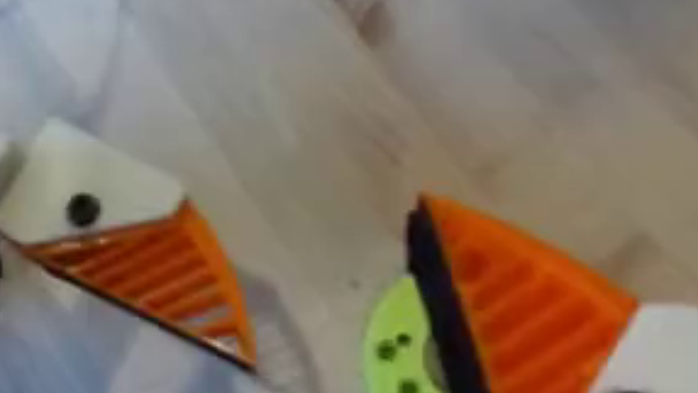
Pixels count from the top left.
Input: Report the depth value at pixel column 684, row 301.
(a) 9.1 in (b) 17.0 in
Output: b
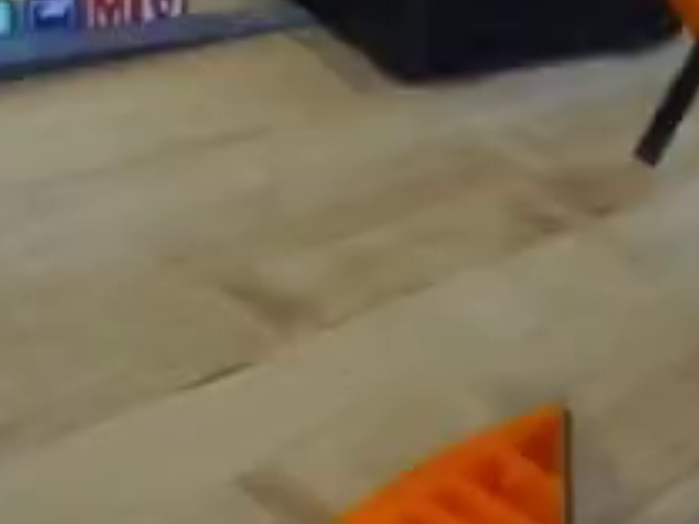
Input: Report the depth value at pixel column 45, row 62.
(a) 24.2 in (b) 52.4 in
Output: a
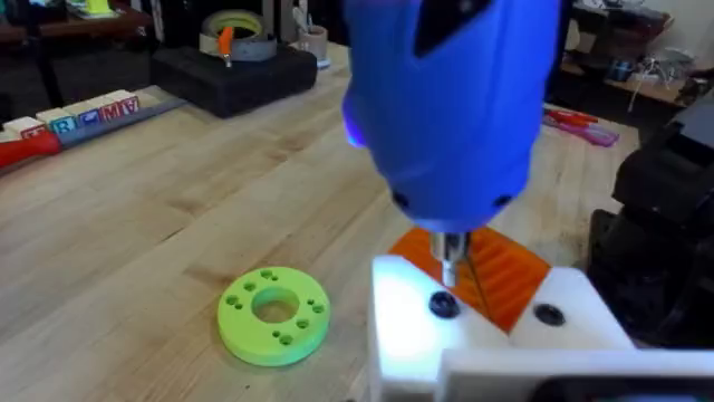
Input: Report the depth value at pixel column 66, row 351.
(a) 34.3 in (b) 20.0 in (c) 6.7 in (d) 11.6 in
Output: d
